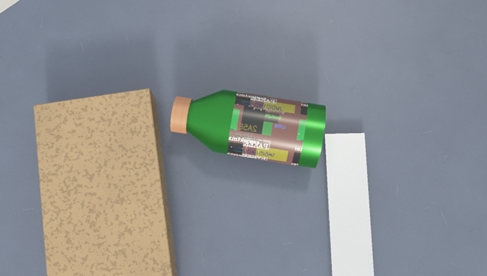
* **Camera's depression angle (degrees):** 79
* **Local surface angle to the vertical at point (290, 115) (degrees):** 73
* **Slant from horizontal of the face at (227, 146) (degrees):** 61
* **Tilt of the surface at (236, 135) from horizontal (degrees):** 34
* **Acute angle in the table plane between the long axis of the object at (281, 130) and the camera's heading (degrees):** 81
